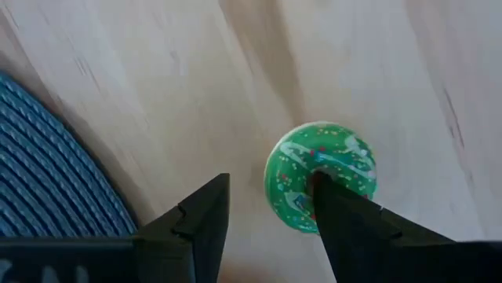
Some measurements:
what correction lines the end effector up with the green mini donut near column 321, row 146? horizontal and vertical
Right by 0.7 inches; up by 0.7 inches
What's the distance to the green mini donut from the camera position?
4.2 inches
